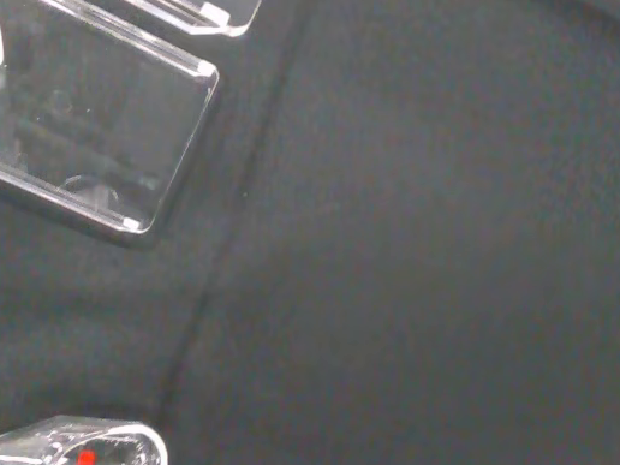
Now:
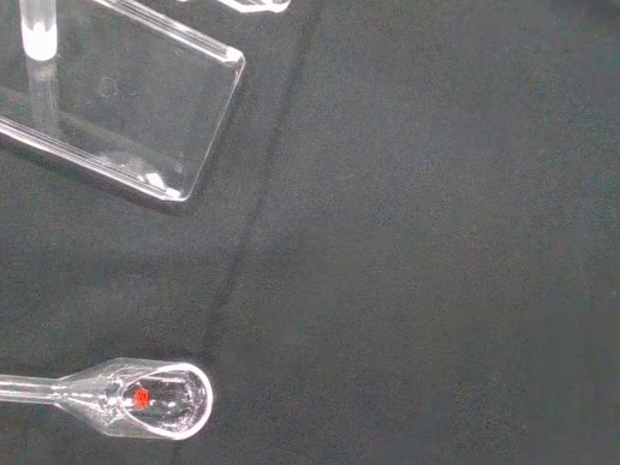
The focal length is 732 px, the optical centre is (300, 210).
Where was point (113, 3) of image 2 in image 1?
[72, 8]
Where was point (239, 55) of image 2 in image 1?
[213, 70]
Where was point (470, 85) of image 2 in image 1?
[470, 108]
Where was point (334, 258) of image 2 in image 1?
[314, 300]
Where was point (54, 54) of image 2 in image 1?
[0, 65]
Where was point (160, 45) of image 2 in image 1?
[123, 56]
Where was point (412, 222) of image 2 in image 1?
[403, 260]
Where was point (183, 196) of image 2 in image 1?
[142, 227]
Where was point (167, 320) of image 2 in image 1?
[119, 370]
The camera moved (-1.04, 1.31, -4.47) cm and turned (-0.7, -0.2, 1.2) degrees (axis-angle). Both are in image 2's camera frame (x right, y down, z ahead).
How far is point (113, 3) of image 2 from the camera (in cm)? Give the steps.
In image 1: (72, 8)
Lens distortion: small
Corrected for the turn = (72, 8) rotated by (0.7, 0.2, -1.2) degrees = (70, 3)
Disparity in x = 70 − 113 = -43 px
Pixels from centre = 70 − 300 = -230 px
Depth = (focal length × move right − pixels from centre × move ahead) / disparity = (732 × (-1.04) − (-230) × (-4.47)) / (-43) = (-761.28 − 1028.1) / (-43) = -1789.38 / (-43) = 41.6 cm
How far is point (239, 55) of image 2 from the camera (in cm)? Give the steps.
In image 1: (213, 70)
Lens distortion: small
Corrected for the turn = (213, 70) rotated by (0.7, 0.2, -1.2) degrees = (212, 63)
Disparity in x = 212 − 239 = -27 px
Pixels from centre = 212 − 300 = -88 px
Depth = (focal length × move right − pixels from centre × move ahead) / disparity = (732 × (-1.04) − (-88) × (-4.47)) / (-27) = (-761.28 − 393.36) / (-27) = -1154.64 / (-27) = 42.8 cm
